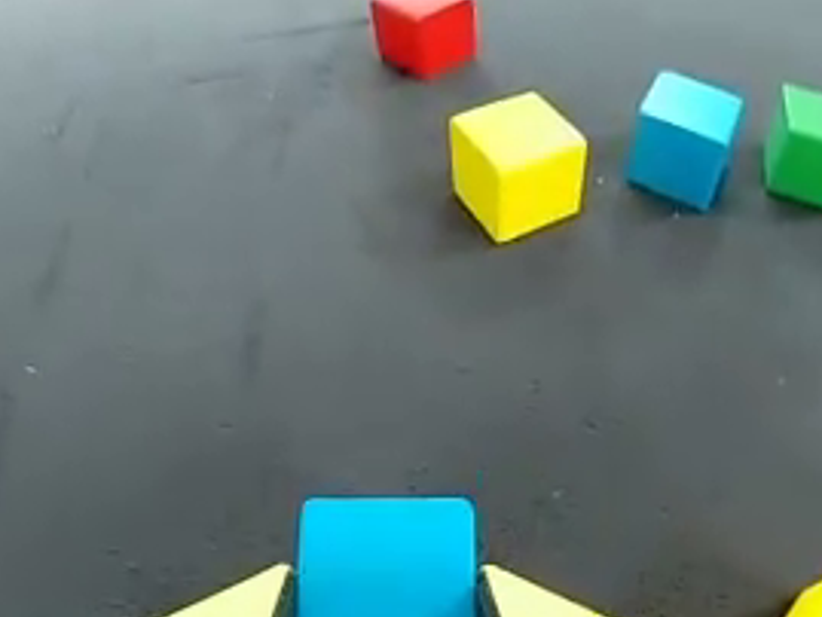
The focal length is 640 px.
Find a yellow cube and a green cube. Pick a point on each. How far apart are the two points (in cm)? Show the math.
Yellow cube: pixel (514, 148), depth ≈ 17.5 cm
Green cube: pixel (814, 163), depth ≈ 17.7 cm
Gap in the image plane ≈ 10.8 cm
Depth gap = 17.7 − 17.5 = 0.2 cm
Total distance = √(gap in the image plane² + depth gap²) = √(10.8² + 0.2²) = 10.8 cm
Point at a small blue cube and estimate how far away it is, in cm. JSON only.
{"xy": [682, 132], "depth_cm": 17.6}
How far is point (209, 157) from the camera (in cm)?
23.7
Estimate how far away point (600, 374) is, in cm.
16.6
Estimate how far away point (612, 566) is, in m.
0.136
